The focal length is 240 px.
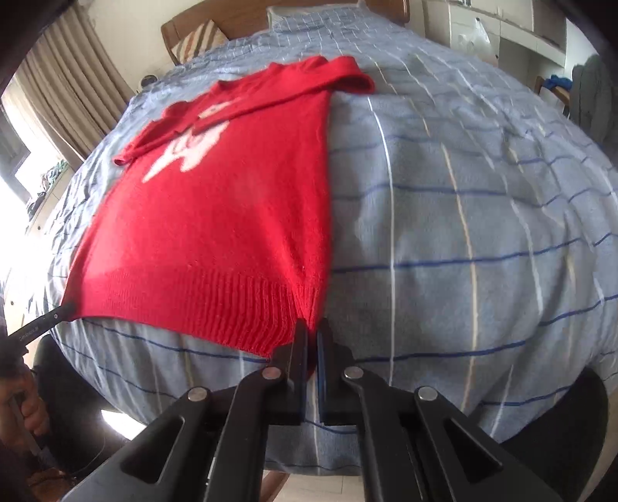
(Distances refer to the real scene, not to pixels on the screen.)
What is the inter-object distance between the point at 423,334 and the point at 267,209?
12.2cm

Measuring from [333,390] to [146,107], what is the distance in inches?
47.37

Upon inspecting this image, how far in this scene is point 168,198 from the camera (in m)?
0.192

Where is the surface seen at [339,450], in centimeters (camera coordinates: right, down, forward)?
(1.9, 12.7, 12.5)

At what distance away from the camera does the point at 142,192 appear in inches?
8.69

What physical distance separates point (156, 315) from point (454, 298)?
0.650ft

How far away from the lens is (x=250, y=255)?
14.4cm

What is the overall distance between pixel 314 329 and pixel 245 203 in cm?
10.2

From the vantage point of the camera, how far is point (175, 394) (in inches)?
5.93

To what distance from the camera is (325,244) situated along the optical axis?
0.438 ft

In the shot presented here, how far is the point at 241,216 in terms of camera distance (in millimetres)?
156

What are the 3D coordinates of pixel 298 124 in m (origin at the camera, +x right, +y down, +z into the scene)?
(-0.012, -0.131, 0.194)

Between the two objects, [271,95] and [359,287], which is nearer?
[359,287]

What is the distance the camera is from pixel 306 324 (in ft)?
0.372

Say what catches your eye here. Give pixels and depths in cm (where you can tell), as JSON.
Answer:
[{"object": "striped pillow", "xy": [197, 39]}, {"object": "sweater", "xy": [231, 231], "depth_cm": 15.3}, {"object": "wooden headboard", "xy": [240, 23]}]

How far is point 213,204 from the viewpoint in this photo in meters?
0.168

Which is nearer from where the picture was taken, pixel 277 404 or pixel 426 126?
pixel 277 404

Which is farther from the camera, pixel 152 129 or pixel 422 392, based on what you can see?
pixel 152 129
